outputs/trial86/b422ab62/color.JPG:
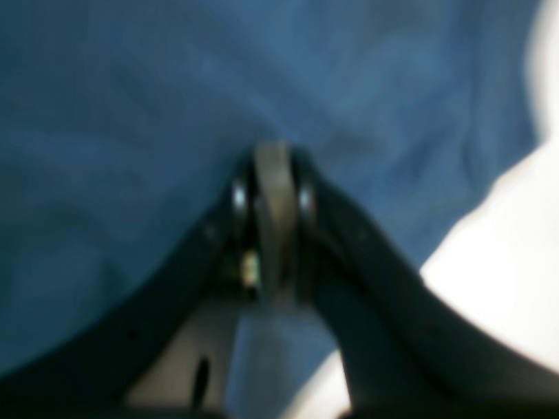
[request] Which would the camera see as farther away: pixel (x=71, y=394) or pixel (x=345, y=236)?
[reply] Pixel (x=345, y=236)
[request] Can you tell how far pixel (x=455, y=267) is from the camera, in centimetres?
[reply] 13.2 centimetres
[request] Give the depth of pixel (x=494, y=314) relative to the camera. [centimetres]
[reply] 14.0 centimetres
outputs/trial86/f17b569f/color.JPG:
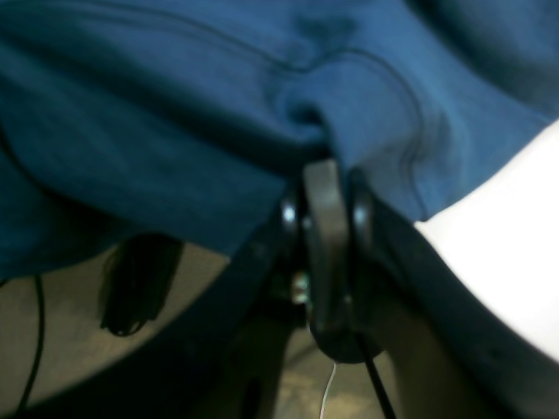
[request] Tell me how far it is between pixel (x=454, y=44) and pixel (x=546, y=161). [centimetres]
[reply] 6.2 centimetres
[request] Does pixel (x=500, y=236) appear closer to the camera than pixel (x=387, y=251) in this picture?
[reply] No
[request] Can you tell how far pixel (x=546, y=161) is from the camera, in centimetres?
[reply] 14.1 centimetres
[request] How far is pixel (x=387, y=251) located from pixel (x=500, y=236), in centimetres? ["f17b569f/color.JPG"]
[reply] 9.9 centimetres
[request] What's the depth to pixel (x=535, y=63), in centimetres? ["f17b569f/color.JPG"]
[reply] 12.5 centimetres
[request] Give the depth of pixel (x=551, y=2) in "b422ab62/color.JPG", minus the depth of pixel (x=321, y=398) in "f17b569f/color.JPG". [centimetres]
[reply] -87.6 centimetres
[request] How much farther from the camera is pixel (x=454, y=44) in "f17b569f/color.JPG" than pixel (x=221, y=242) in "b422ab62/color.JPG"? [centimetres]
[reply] 4.8 centimetres
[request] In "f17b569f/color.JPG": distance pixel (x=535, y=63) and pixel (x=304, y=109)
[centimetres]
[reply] 8.6 centimetres
